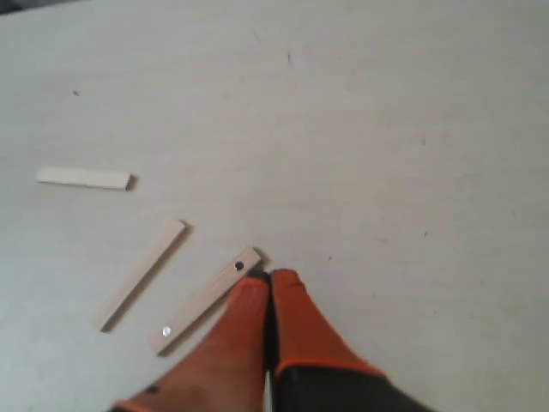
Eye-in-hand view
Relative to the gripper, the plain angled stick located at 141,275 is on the left.
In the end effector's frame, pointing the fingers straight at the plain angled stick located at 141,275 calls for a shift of 111 millimeters left and 128 millimeters down.
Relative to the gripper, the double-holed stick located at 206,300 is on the left.
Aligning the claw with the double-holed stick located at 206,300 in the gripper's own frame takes 52 millimeters left and 133 millimeters down.
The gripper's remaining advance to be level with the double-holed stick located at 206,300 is 189 millimeters.
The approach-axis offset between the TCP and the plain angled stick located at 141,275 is 220 millimeters.
